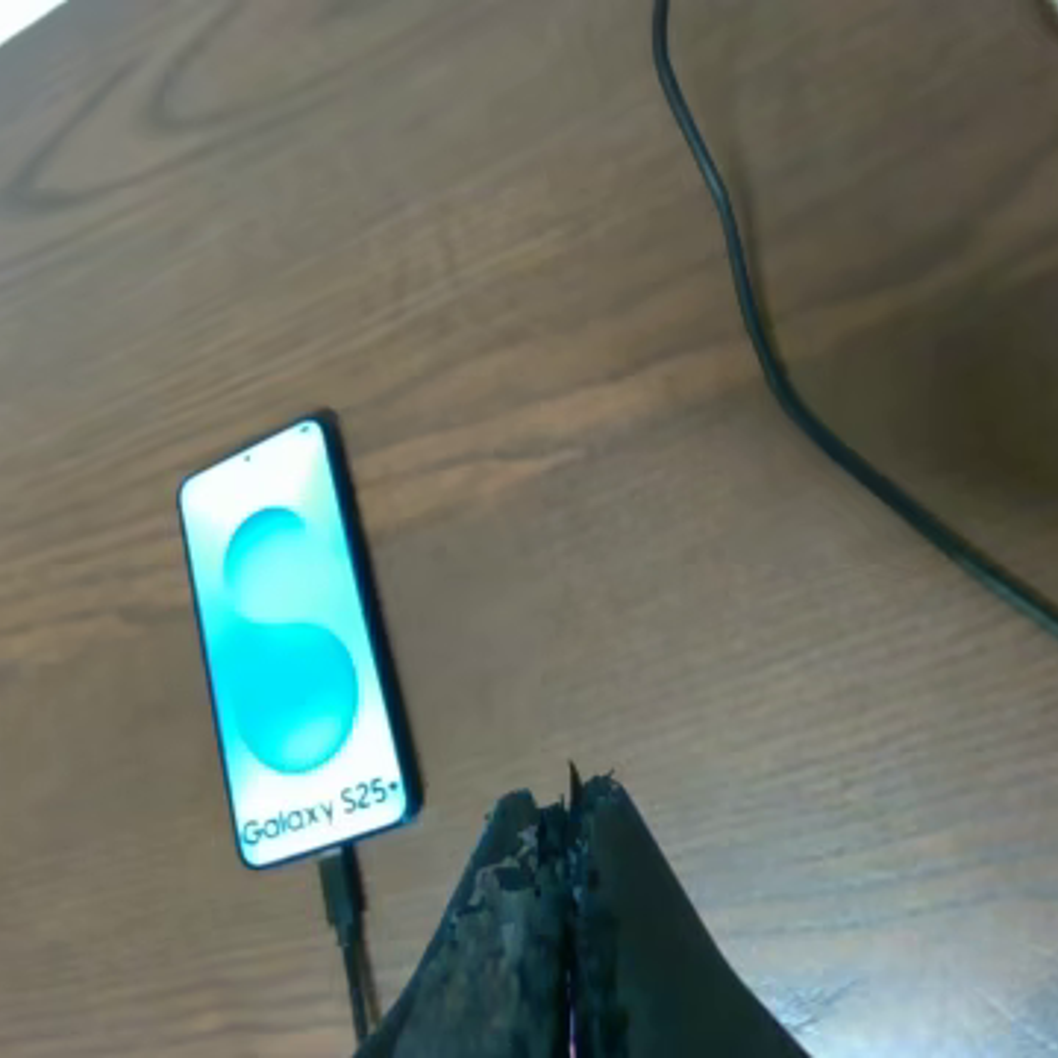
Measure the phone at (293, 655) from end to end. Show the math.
Actual size: about 15.6 cm
Edge pixels: (249, 446), (334, 845)
Apparent size = sqrt((334 - 249)^2 + (845 - 446)^2) = 408 px
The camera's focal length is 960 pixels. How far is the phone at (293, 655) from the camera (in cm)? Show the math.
Depth = focal length * actual size / apparent size = 960 * 15.6 / 408 = 36.7 cm
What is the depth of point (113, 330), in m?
0.437
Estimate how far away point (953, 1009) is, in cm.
25.9
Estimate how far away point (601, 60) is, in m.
0.367
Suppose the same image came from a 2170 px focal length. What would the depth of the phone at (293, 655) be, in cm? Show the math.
Depth = focal length * actual size / apparent size = 2170 * 15.6 / 408 = 83.0 cm
